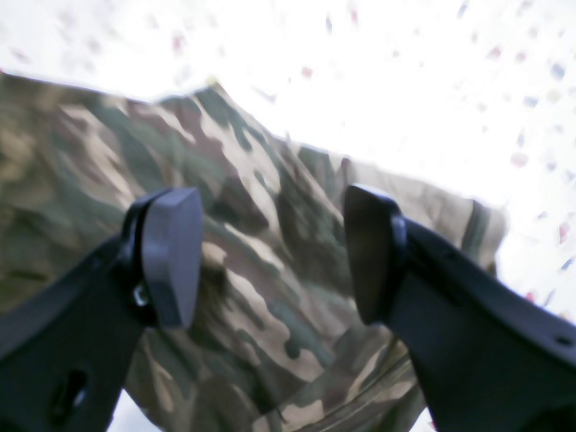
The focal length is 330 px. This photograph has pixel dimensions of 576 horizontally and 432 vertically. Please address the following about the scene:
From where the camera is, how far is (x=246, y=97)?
0.220 m

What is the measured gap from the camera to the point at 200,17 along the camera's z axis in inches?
8.87

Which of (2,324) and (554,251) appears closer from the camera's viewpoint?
(2,324)

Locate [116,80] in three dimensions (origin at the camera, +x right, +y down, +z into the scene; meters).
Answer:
(-0.115, -0.091, 0.212)

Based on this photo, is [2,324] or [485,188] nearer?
[2,324]

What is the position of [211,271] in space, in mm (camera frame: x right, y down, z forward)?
(-47, 34, 199)

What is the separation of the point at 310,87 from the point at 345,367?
18.9 centimetres

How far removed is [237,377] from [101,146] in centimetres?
16.2

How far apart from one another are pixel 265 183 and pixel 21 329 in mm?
166

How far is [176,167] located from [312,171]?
0.286ft

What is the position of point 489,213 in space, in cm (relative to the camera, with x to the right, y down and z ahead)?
(14.2, -0.2, 24.0)

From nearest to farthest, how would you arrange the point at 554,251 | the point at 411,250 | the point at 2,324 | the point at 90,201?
the point at 2,324 < the point at 411,250 < the point at 90,201 < the point at 554,251

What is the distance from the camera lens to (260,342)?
0.204 metres

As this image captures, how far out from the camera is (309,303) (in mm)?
214

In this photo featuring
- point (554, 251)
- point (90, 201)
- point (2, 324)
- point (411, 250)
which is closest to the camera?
point (2, 324)

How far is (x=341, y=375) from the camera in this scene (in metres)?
0.215

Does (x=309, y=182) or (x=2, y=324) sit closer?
(x=2, y=324)

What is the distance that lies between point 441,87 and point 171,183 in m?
0.204

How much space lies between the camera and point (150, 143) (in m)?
0.196

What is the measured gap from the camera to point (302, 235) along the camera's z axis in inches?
8.54

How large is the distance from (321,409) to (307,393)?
0.045 feet

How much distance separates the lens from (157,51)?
8.62 inches

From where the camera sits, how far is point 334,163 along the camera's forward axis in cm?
22.4
